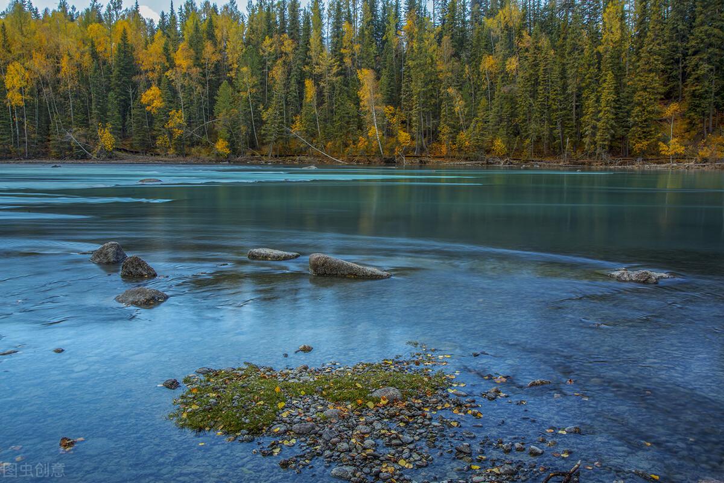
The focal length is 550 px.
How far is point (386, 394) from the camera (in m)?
5.969
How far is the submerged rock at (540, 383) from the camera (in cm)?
646.5
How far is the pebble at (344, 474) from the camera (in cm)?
456.2
